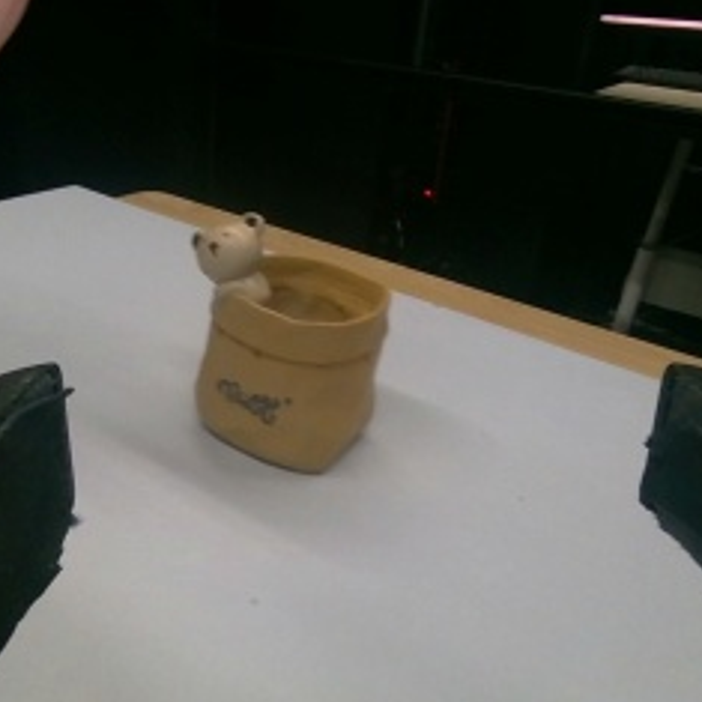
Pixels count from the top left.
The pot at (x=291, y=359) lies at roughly 26 cm from the camera.
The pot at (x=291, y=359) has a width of 8 cm.
